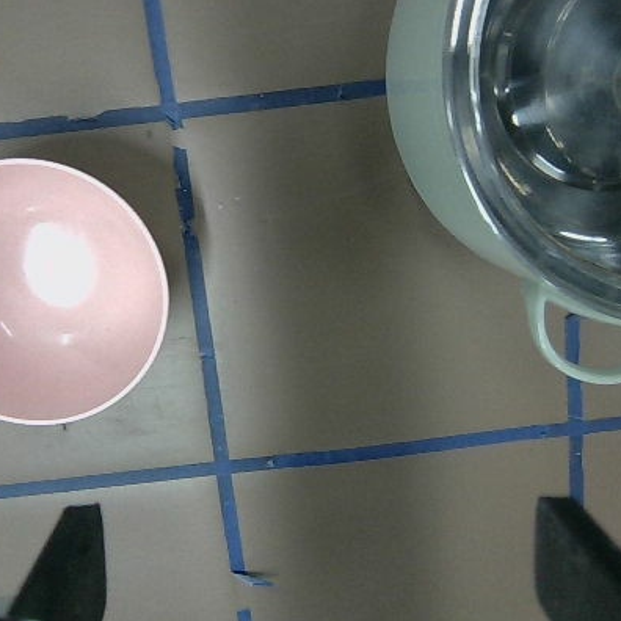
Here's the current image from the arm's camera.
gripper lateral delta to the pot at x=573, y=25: Right: 6 in
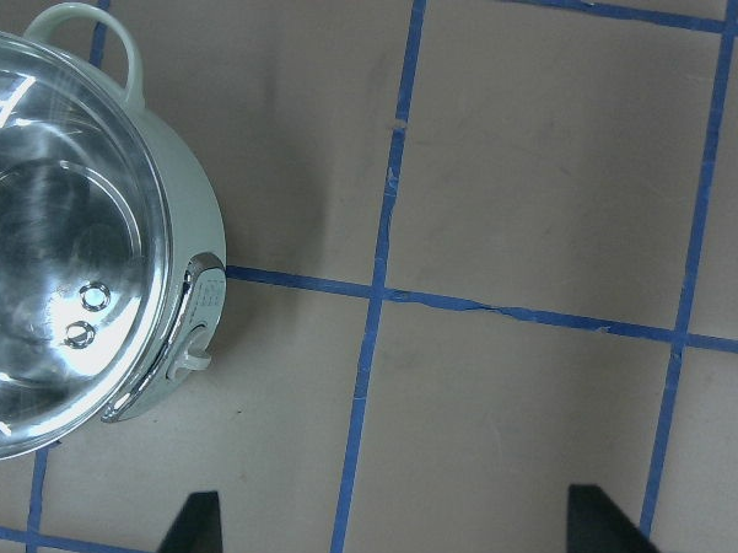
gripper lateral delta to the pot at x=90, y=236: Left: 8 in
